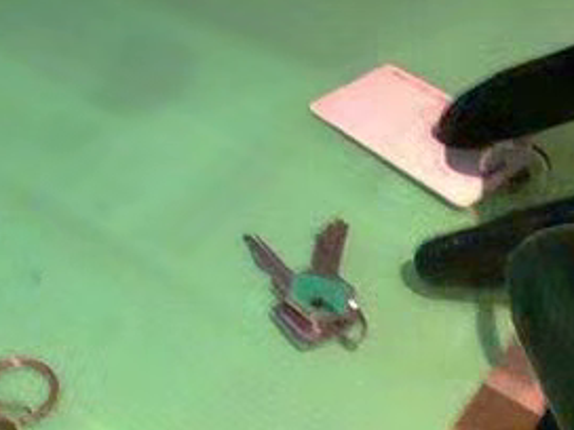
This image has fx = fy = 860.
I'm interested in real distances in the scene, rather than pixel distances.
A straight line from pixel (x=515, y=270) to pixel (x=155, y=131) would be 26.3 cm long.
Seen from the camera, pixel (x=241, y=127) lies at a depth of 36.1 cm.
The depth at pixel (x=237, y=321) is 29.0 cm.
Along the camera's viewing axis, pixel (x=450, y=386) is 28.1 cm out.
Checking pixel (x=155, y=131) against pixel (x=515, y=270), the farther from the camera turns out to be pixel (x=155, y=131).
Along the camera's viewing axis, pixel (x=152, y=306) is 29.1 cm out.
